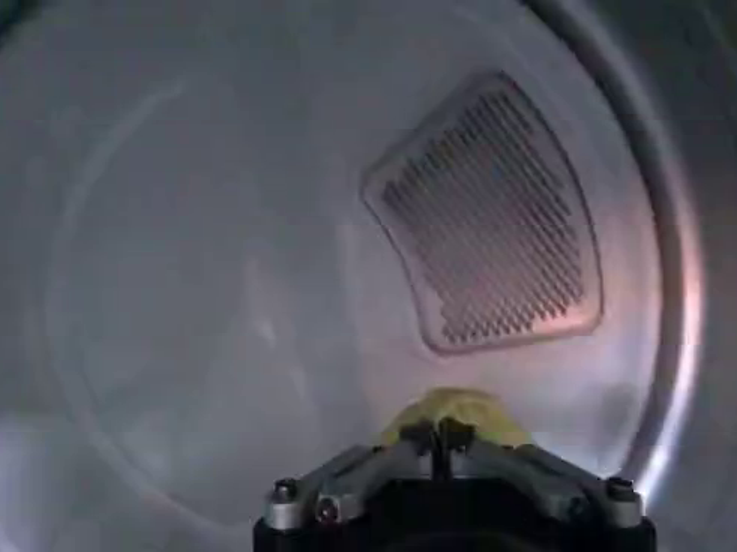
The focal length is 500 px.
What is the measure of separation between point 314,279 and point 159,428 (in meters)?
0.188

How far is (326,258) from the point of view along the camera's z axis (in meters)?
0.412

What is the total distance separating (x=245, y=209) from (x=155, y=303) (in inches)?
4.40

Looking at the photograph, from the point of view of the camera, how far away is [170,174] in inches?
15.84

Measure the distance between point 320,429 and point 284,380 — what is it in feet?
0.167

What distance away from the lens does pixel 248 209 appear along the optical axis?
0.408 metres

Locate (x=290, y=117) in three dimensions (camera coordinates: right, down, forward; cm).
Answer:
(-5.9, -12.2, 38.9)

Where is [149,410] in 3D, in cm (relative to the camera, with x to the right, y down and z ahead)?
(-18.8, 11.6, 44.0)

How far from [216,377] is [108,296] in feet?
0.366

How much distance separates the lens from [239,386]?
425mm

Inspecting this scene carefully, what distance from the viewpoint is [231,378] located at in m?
0.425

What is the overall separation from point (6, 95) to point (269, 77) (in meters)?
0.180

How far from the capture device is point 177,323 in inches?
16.86

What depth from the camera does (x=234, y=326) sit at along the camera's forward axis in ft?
1.386

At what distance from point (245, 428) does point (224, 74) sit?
0.927ft

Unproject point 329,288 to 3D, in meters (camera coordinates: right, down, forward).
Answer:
(-0.031, 0.011, 0.413)

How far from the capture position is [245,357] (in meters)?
0.424

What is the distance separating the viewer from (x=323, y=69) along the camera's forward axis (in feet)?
1.231
